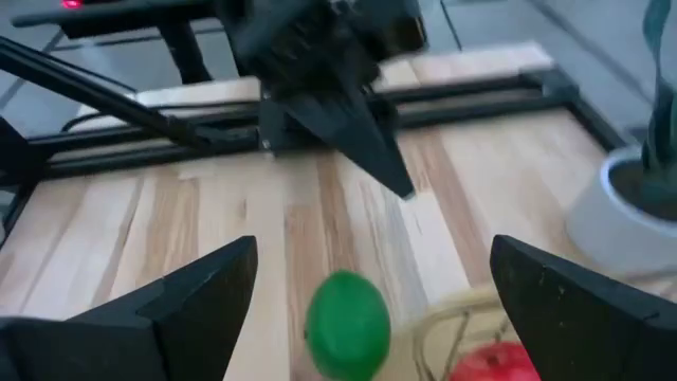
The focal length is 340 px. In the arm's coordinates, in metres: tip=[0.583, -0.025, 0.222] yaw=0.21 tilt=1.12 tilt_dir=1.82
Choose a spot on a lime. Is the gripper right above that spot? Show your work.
Lime: pixel (348, 322)
Spot straight below the gripper: below the image
Error right in the image ~ -0.018 m
Error up in the image ~ 0.043 m
Image right, in the arm's axes = (cos(yaw), sin(yaw)) = (cos(0.21), sin(0.21)) = (0.978, 0.208)
Image up, in the arm's axes = (-sin(yaw), cos(yaw)) = (-0.208, 0.978)
Move = error right * image right + error up * image up = -0.018 * (0.978, 0.208) + 0.043 * (-0.208, 0.978) = (-0.027, 0.038) m
Target = tip + move = (0.583, -0.025) + (-0.027, 0.038) = (0.556, 0.013) m
Length of the move = sqrt((-0.027)**2 + 0.038**2) = 0.047 m
Lined up (within 0.02 m)? 0.047 >= 0.02, so no
